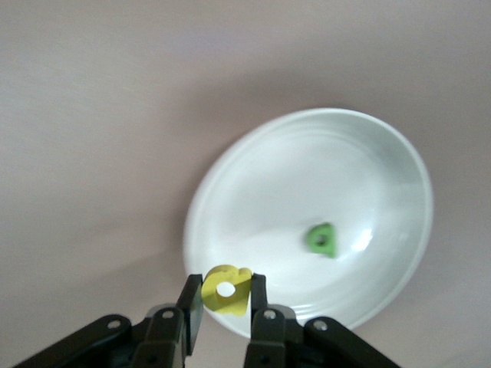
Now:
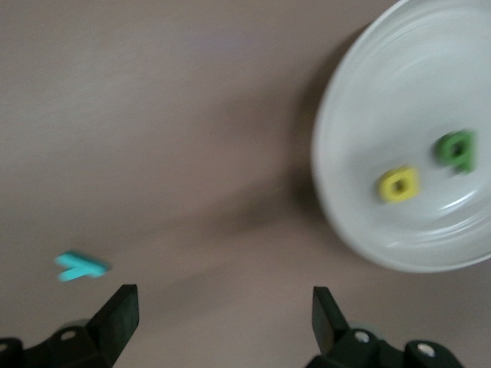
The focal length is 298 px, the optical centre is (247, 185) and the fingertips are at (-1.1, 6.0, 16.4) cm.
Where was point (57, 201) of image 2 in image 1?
out of view
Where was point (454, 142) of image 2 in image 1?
[321, 234]
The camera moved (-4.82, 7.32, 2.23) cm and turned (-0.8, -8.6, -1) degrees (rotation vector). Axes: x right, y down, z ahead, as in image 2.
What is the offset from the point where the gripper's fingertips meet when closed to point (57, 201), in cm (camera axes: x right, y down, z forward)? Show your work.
In image 1: out of view, so can't triangulate
Depth by eye ≈ 22.5 cm
Right of the camera ≈ -14.5 cm
Down from the camera ≈ 1.2 cm
From the fingertips = (right, down, depth) - fingertips = (-14.5, 1.2, 22.5) - (-1.1, 6.0, 16.4) = (-13.4, -4.8, 6.1) cm
Between the fingers? no
